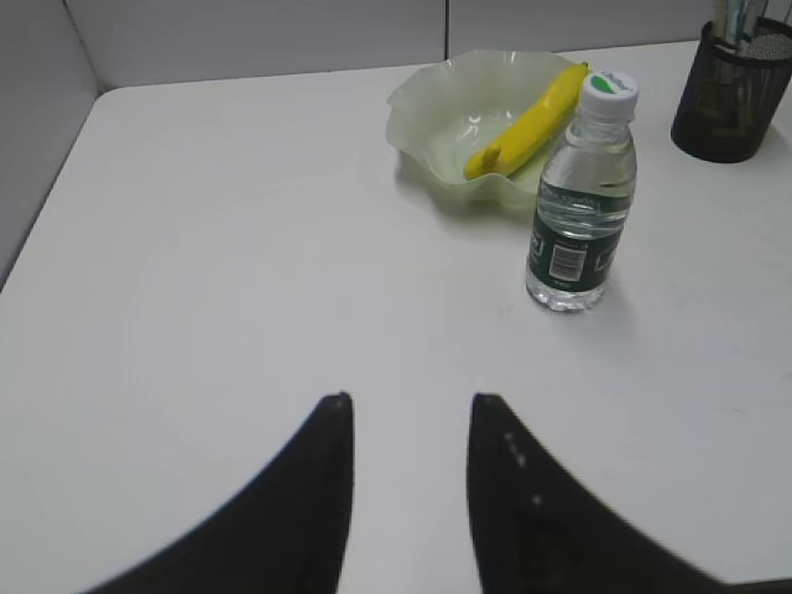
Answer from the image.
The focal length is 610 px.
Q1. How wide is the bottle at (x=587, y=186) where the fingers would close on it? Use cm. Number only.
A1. 5.6

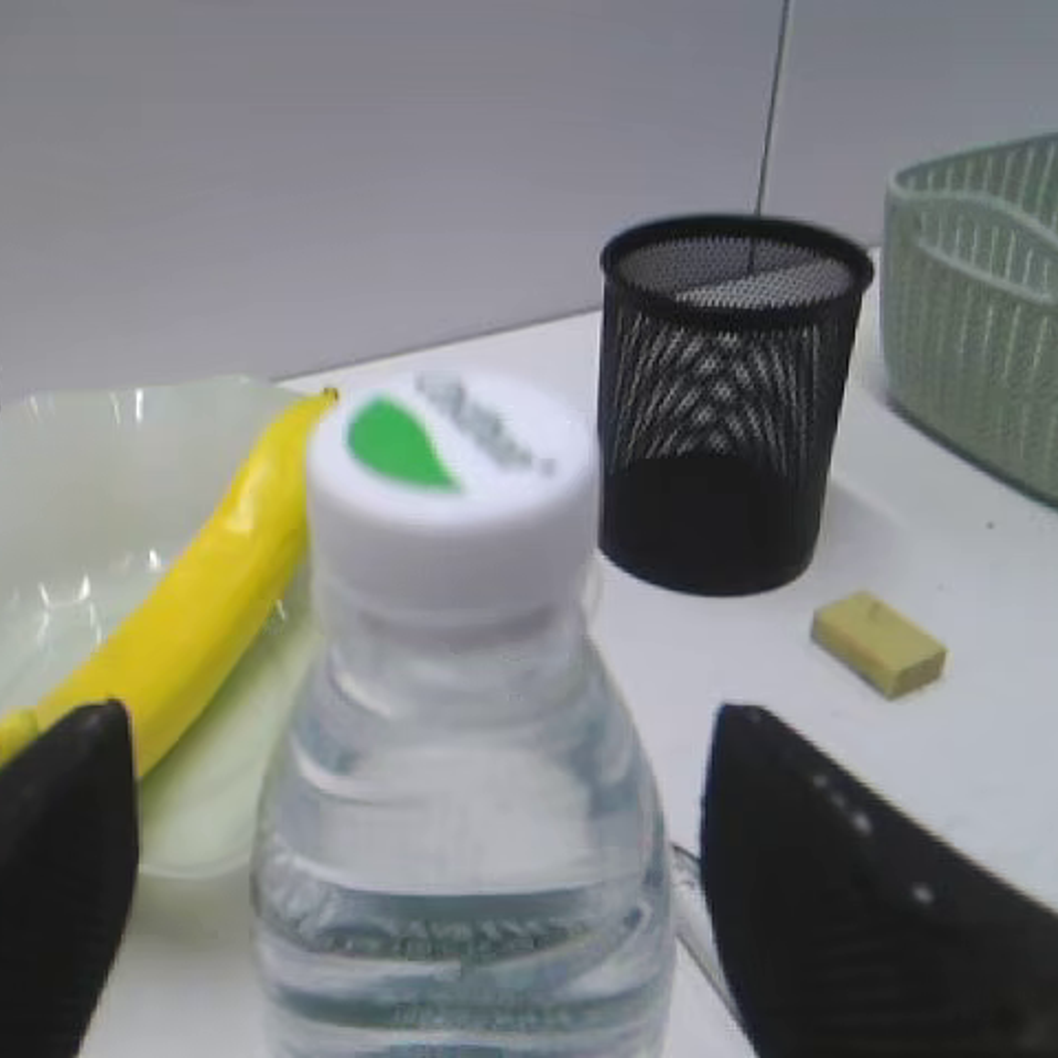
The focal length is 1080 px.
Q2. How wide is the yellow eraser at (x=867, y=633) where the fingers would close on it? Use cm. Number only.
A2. 2.3

